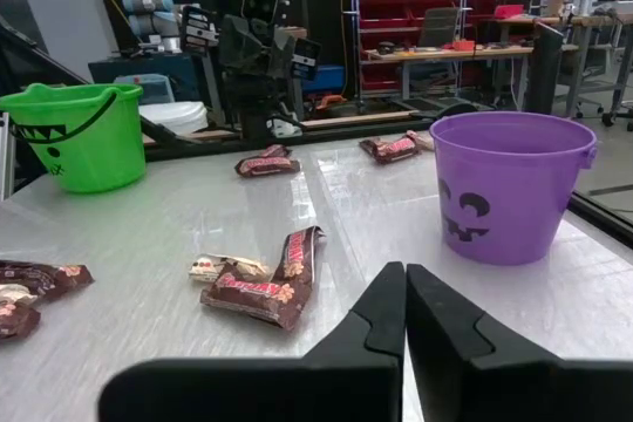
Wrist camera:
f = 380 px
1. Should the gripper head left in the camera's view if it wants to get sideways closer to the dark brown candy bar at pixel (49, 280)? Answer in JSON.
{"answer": "yes"}
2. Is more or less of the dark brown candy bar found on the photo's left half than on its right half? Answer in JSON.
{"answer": "more"}
